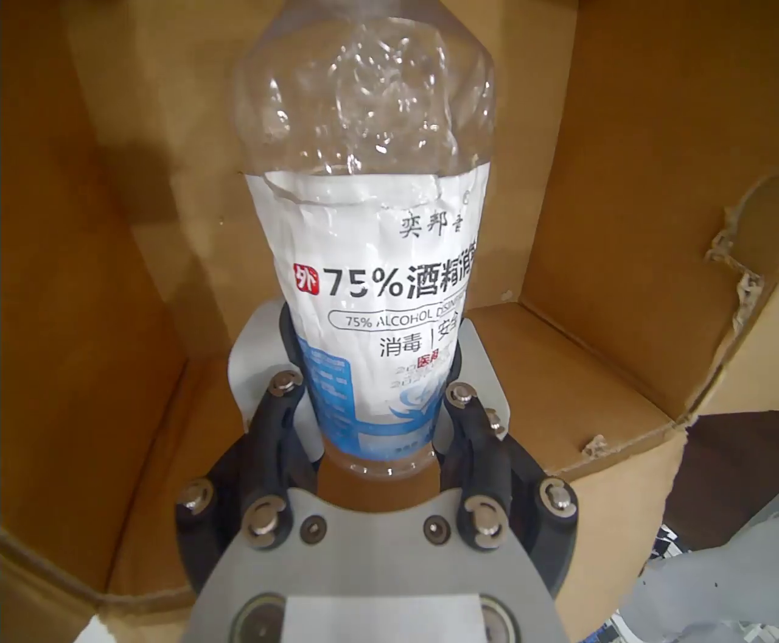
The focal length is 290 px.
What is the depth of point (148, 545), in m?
0.110
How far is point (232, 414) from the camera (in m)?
0.166
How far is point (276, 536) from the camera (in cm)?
5.7
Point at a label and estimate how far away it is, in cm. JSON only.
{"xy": [374, 255], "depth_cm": 6.4}
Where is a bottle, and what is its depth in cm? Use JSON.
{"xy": [366, 106], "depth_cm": 5.5}
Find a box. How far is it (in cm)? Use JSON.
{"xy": [623, 302], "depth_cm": 17.8}
